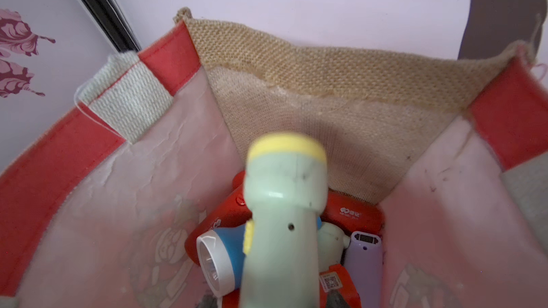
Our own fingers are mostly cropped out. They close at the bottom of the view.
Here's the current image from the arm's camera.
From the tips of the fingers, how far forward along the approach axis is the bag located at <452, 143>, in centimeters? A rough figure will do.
6 centimeters
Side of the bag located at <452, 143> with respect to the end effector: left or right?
right
